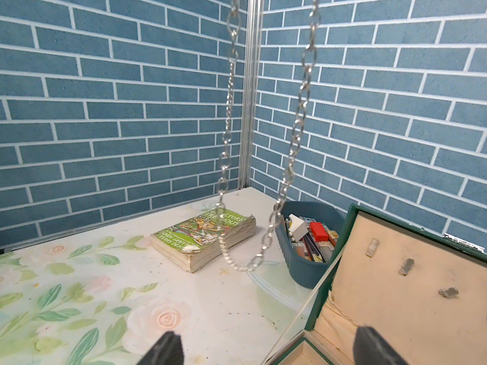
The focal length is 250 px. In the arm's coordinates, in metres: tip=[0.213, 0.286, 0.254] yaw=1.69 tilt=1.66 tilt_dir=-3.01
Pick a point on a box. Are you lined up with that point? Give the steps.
Box: pixel (444, 293)
Going straight down, the gripper lands: below the picture
Offset right in the picture ≈ 0.192 m
Offset up in the picture ≈ 0.137 m
Picture right, in the arm's axes = (cos(yaw), sin(yaw)) = (cos(1.69), sin(1.69)) = (-0.119, 0.993)
Picture up, in the arm's axes = (-sin(yaw), cos(yaw)) = (-0.993, -0.119)
Move = offset right * picture right + offset up * picture up = 0.192 * (-0.119, 0.993) + 0.137 * (-0.993, -0.119) = (-0.159, 0.174) m
Target = tip + move = (0.213, 0.286) + (-0.159, 0.174) = (0.054, 0.460) m
Length of the move = sqrt((-0.159)^2 + 0.174^2) = 0.236 m
Lined up (within 0.02 m)? 0.236 >= 0.02, so no
